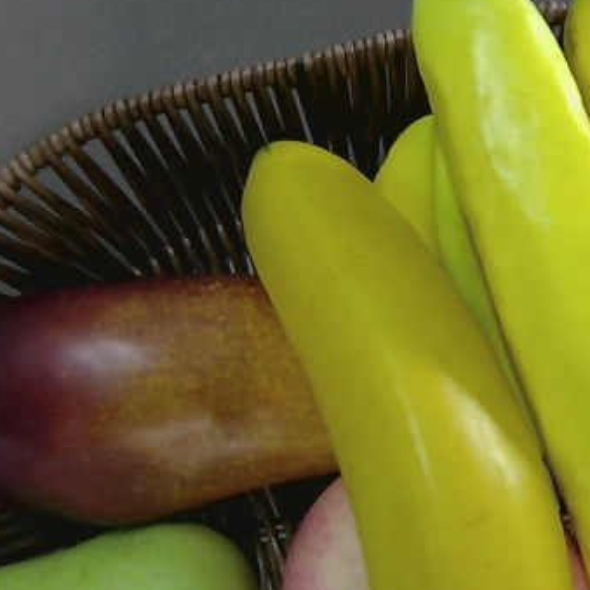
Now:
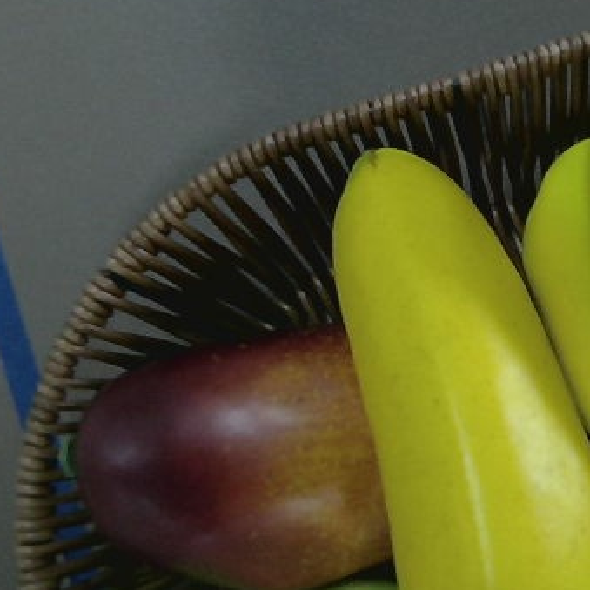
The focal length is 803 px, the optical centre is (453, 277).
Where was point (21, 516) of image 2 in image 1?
out of view
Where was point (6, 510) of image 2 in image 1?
out of view
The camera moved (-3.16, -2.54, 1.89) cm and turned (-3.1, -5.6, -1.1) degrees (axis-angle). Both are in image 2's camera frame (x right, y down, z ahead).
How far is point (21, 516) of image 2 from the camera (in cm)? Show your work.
Same point in image 1: out of view, so can't triangulate
Depth by eye ~ 21.0 cm
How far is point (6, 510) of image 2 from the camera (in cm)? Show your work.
Same point in image 1: out of view, so can't triangulate
Depth by eye ~ 25.1 cm
